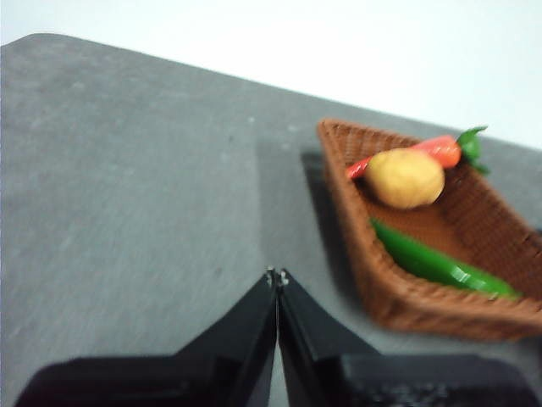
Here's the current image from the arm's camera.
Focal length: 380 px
Of the two objects the pepper near (440,264) and the carrot near (440,152), the farther one from the fingertips is the carrot.
Of the two objects the potato near (406,177) and the wicker basket near (398,300), the closer one to the fingertips is the wicker basket.
